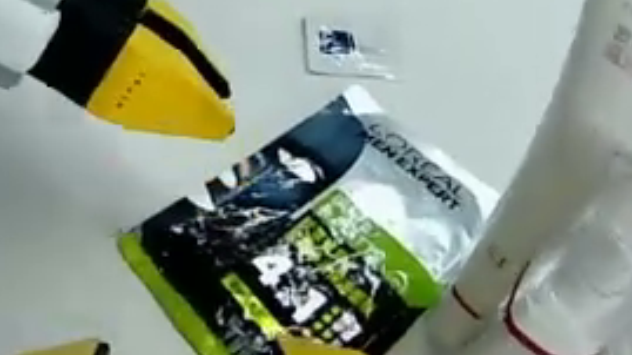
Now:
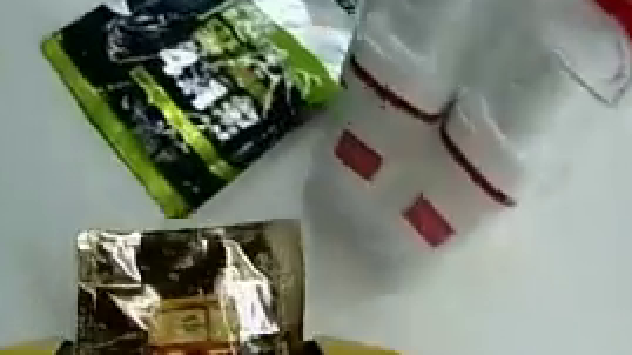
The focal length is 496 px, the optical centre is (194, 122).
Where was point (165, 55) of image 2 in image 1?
[260, 262]
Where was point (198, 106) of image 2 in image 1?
[298, 319]
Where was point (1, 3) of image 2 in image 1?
[67, 182]
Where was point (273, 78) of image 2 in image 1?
[374, 283]
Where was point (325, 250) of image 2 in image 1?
out of view
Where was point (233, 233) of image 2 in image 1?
out of view
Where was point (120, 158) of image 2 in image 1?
out of view
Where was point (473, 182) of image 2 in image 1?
out of view
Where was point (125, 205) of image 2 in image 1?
out of view
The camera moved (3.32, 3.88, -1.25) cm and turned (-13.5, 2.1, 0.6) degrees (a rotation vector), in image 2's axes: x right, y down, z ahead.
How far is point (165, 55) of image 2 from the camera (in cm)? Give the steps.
In image 1: (260, 262)
Lens distortion: small
With the camera's turn undone = (260, 262) rotated by (13.5, -2.1, -0.6) degrees = (240, 141)
Parallax in y = 141 - 55 = 86 px
Pixels from centre = 141 - 122 = 19 px
Depth = (focal length × move down - pixels from centre × move ahead) / parallax = (496 × 3.88 - 19 × (-1.25)) / 86 = (1924.48 - (-23.75)) / 86 = 1948.23 / 86 = 22.7 cm
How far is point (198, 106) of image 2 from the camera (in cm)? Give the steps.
In image 1: (298, 319)
Lens distortion: too large to triangulate
Depth by eye ≈ 20.6 cm
